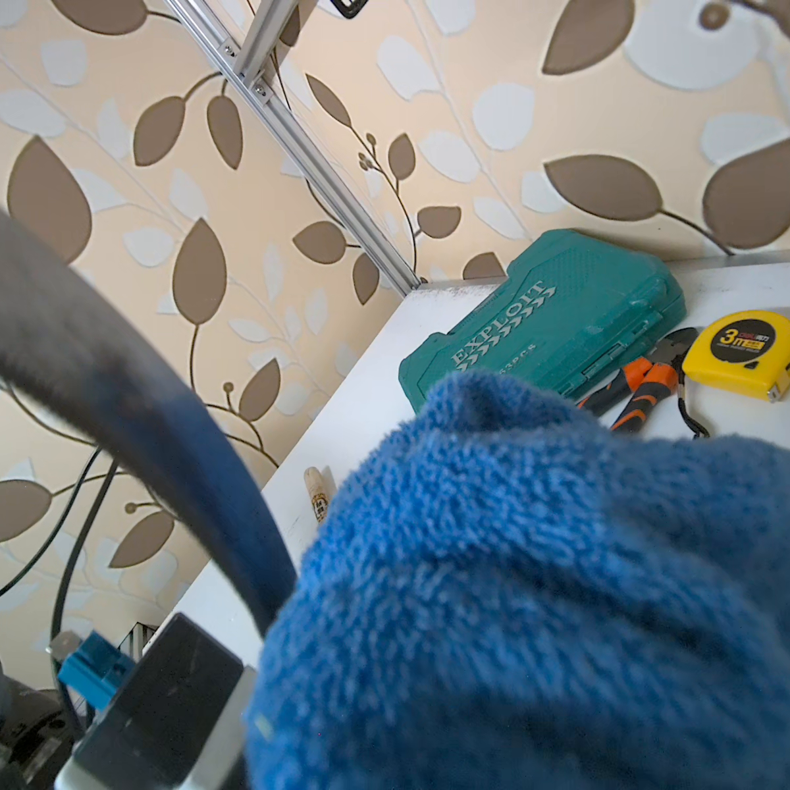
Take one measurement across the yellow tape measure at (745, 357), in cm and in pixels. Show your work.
Physical size ≈ 5.6 cm
Edge pixels: (737, 392), (757, 310)
Size in pixels = sqrt((757 - 737)^2 + (392 - 310)^2) = 84 px
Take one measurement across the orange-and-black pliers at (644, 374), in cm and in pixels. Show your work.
Physical size ≈ 3.6 cm
Edge pixels: (633, 360), (663, 398)
Size in pixels = sqrt((663 - 633)^2 + (398 - 360)^2) = 48 px
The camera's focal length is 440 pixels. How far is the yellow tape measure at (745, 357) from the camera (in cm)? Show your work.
Distance from the camera = focal length * physical size / size in pixels = 440 * 5.6 / 84 = 29.3 cm
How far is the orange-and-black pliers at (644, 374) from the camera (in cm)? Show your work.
Distance from the camera = focal length * physical size / size in pixels = 440 * 3.6 / 48 = 33.0 cm
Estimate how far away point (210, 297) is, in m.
0.733
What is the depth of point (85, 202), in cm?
64.0
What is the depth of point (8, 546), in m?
0.663
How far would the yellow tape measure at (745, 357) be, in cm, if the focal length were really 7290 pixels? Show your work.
Distance from the camera = focal length * physical size / size in pixels = 7290 * 5.6 / 84 = 486.0 cm
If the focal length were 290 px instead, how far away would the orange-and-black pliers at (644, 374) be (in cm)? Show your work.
Distance from the camera = focal length * physical size / size in pixels = 290 * 3.6 / 48 = 21.8 cm
